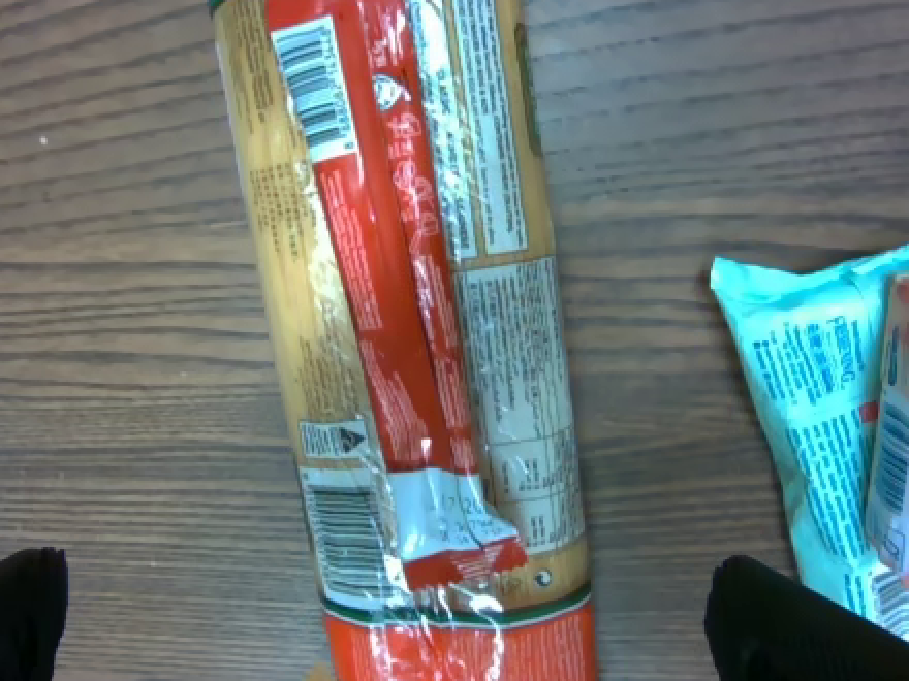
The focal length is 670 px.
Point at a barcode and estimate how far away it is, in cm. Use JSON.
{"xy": [306, 42], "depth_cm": 16.1}
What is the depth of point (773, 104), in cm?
18.4
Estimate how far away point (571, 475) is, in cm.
18.9
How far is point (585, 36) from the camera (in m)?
0.19
